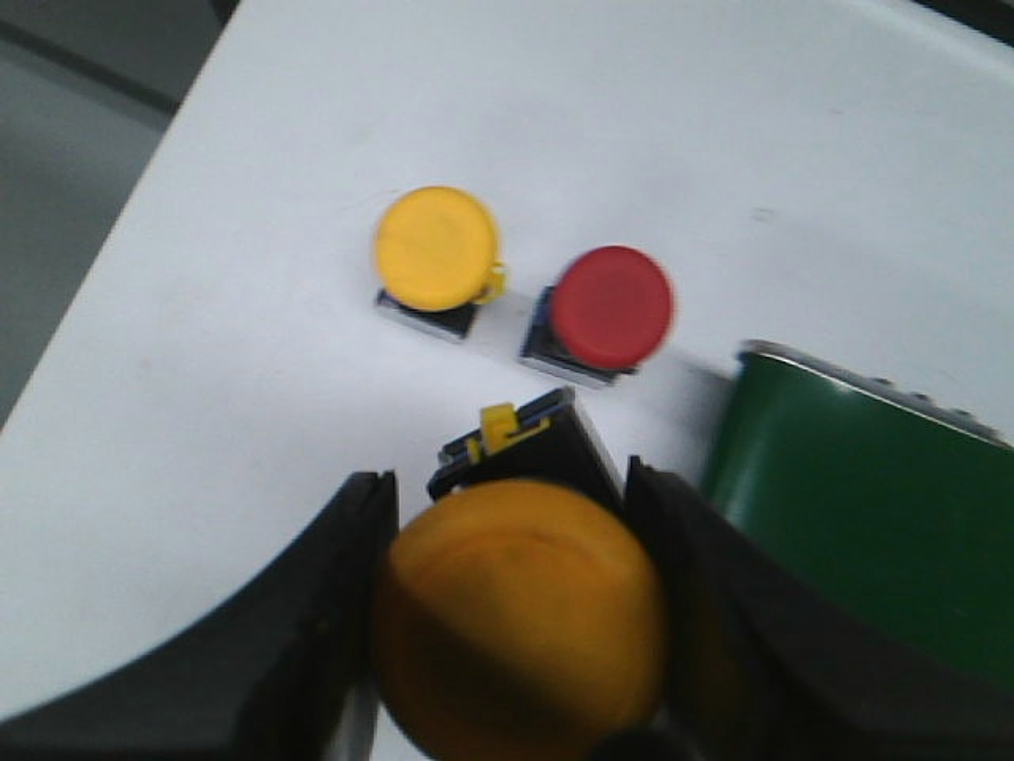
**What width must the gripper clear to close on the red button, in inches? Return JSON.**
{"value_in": 1.5}

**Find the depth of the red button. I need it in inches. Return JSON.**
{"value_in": 9.2}

